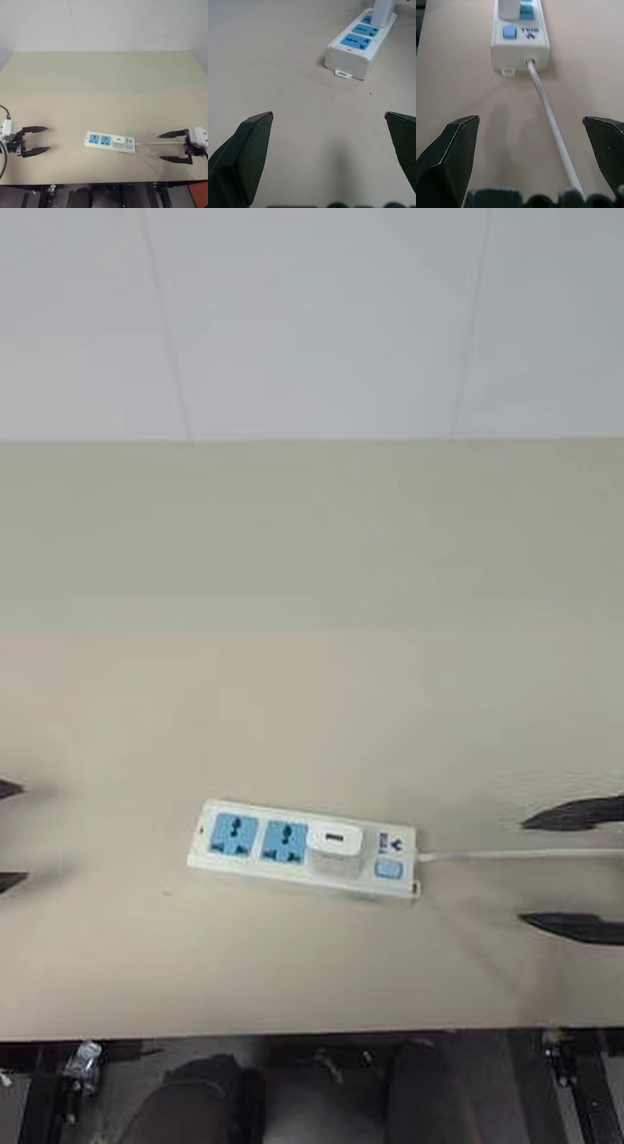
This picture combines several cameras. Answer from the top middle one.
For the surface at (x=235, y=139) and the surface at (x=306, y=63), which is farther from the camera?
That would be the surface at (x=306, y=63).
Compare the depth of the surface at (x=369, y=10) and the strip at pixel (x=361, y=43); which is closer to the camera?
The strip at pixel (x=361, y=43) is closer.
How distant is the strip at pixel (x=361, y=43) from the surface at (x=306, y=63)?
About 0.075m apart.
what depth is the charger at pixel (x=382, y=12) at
About 0.241m from the camera.
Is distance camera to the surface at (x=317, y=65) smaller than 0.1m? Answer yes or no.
no
